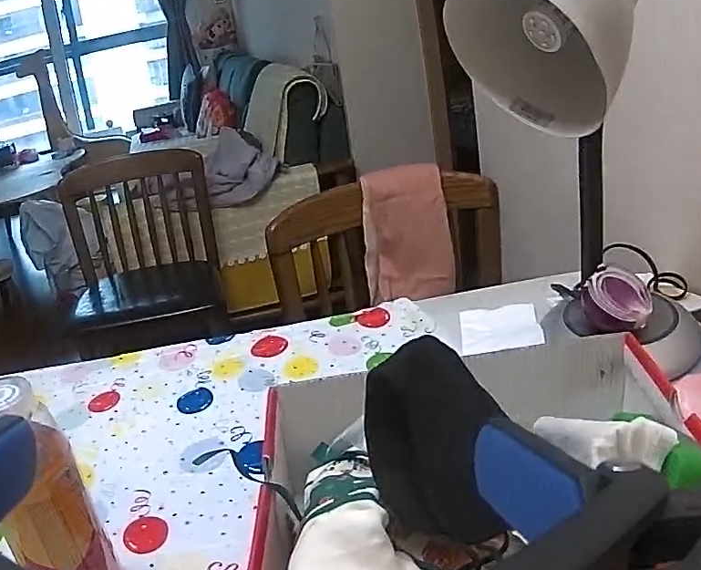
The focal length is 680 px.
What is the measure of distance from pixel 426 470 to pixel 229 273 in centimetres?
181.1

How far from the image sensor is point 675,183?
746 mm

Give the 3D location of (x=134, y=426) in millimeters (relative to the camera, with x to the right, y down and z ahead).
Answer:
(-211, 142, 640)

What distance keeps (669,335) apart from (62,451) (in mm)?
539

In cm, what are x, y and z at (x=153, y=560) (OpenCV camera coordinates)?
(-14.3, 20.8, 46.5)

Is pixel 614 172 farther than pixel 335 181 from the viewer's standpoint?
No

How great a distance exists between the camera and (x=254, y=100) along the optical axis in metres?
2.636

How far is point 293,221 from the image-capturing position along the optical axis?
1169 millimetres

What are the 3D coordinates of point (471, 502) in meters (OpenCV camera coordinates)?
(0.065, 0.113, 0.339)

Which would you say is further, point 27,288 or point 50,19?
point 50,19

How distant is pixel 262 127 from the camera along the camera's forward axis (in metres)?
2.364

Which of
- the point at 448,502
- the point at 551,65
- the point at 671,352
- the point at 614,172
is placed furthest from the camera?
the point at 614,172

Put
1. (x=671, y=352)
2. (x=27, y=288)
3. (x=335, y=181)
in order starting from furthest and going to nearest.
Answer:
(x=27, y=288) > (x=335, y=181) > (x=671, y=352)

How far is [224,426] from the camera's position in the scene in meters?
0.628

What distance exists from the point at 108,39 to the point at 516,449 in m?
5.077

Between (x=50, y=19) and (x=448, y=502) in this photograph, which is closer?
(x=448, y=502)

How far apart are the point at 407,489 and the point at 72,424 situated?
445mm

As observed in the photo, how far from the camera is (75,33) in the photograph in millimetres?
4437

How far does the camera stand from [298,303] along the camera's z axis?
47.62 inches

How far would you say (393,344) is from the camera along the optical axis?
738 millimetres

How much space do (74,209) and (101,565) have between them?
1.658m

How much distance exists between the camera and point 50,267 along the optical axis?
260.2 cm

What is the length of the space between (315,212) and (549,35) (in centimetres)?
77.1
